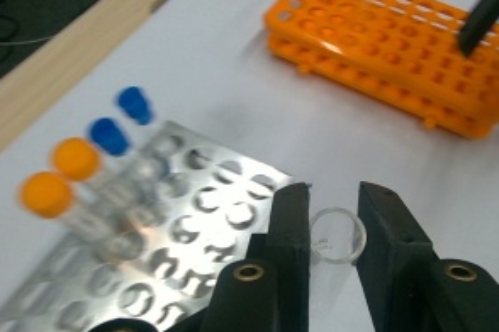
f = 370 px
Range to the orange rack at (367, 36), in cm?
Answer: 34.7 cm.
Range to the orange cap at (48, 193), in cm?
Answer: 17.1 cm.
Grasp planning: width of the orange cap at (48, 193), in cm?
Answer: 2.2 cm.
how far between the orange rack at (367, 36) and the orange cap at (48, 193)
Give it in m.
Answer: 0.293 m.
